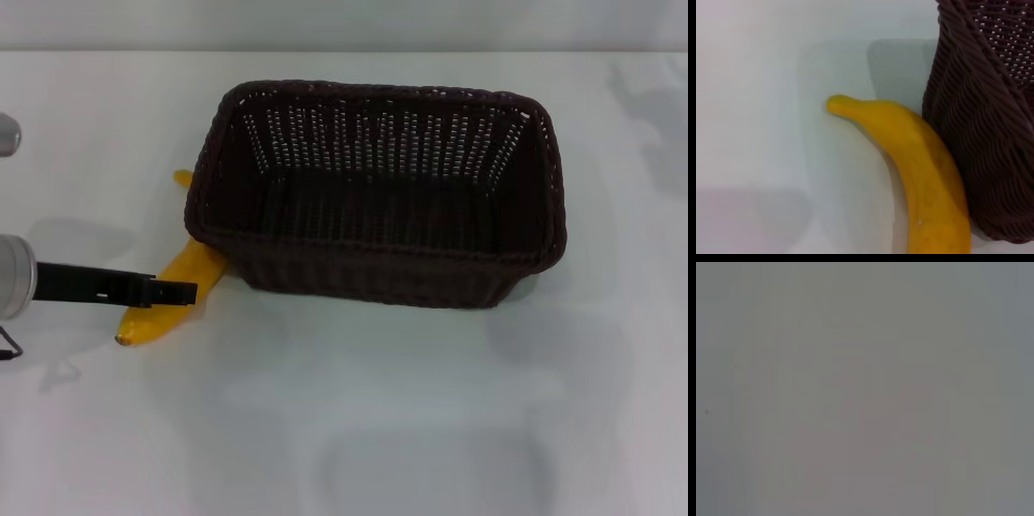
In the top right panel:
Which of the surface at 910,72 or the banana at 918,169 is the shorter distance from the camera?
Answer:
The banana at 918,169 sits closer.
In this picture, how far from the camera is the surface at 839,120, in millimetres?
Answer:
Depth: 263 mm.
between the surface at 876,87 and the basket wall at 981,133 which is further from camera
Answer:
The surface at 876,87 is farther.
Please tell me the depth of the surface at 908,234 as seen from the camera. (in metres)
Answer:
Roughly 0.228 m.
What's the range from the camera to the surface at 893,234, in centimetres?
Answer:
22.4 cm.
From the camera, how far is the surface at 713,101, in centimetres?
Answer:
Approximately 23.7 cm.
